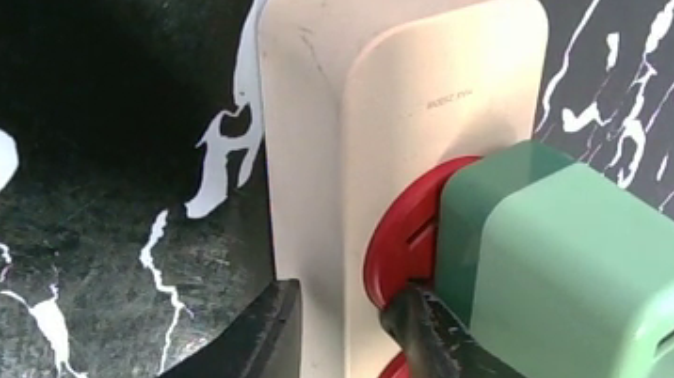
### Of the two ends of the x-interval covering the socket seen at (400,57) and the green adapter, which, right or left, is set by the green adapter?
right

### Once the image is turned upside down by a half-turn rotation, is the green adapter on the left or right of the socket?
left

